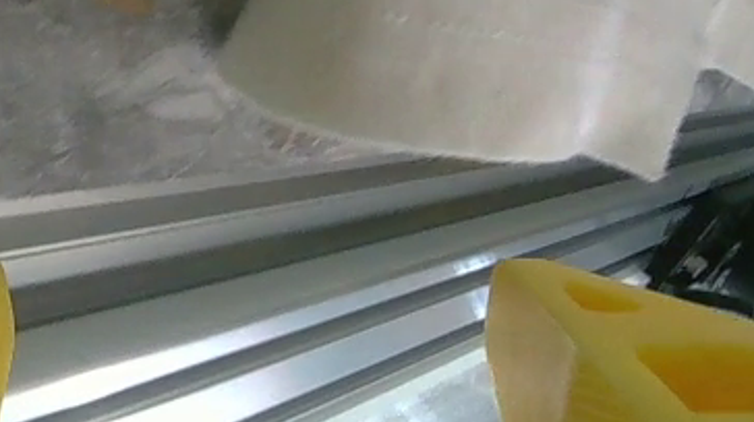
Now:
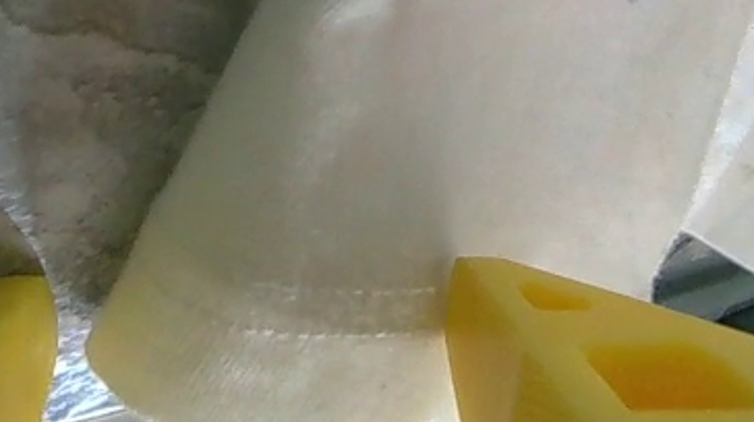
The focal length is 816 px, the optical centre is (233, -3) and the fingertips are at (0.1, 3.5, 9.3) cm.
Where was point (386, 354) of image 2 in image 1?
[502, 58]
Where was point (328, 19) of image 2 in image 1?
out of view
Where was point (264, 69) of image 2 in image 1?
out of view
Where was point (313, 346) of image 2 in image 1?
[442, 37]
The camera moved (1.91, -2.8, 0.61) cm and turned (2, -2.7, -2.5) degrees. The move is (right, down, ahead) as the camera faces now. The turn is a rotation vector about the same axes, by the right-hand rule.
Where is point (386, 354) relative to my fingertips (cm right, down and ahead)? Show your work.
Match in image 1: (502, 58)
Lens distortion: small
Without the rotation = (502, 58) rotated by (-2, 2.7, 2.5) degrees = (543, 101)
Shift in y = 101 - 354 = -253 px
Pixels from centre = 101 - (-3) = 104 px
Depth = (focal length * move down - pixels from centre * move ahead) / shift = (816 * (-2.8) - 104 * 0.61) / (-253) = (-2284.8 - 63.44) / (-253) = -2348.24 / (-253) = 9.3 cm
Right of the camera = (x - centre x) * depth / focal length = (386 - 233) * 9.3 / 816 = 1.7 cm
Down from the camera = (y - centre y) * depth / focal length = (354 - (-3)) * 9.3 / 816 = 4.1 cm
From the fingertips = (right, down, depth) - fingertips = (1.7, 4.1, 9.3) - (0.1, 3.5, 9.3) = (1.6, 0.6, 0.0) cm
Would closing now pinch that exact spot? yes
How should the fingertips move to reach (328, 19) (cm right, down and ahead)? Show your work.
Match in image 1: out of view, so can't triangulate
Estimated depth ≈ 7.4 cm
Right of the camera = (x - centre x) * depth / focal length = (328 - 233) * 7.4 / 816 = 0.9 cm
Down from the camera = (y - centre y) * depth / focal length = (19 - (-3)) * 7.4 / 816 = 0.2 cm
From the fingertips = (right, down, depth) - fingertips = (0.9, 0.2, 7.4) - (0.1, 3.5, 9.3) = (0.8, -3.3, -1.9) cm
Would closing now pinch that exact spot? no
